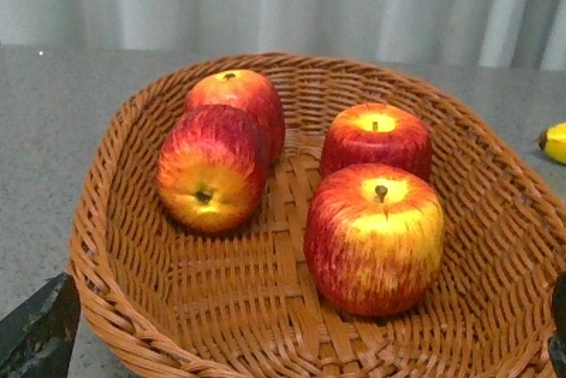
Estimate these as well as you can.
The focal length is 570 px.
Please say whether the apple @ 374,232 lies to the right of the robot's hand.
Yes
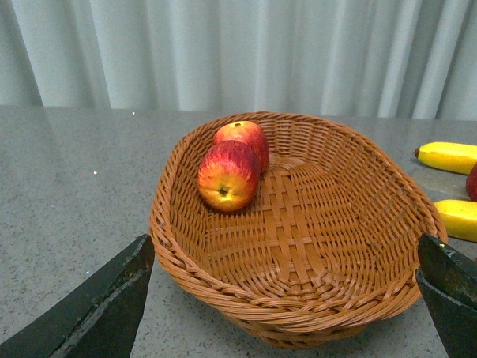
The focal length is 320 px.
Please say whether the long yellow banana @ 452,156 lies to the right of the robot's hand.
Yes
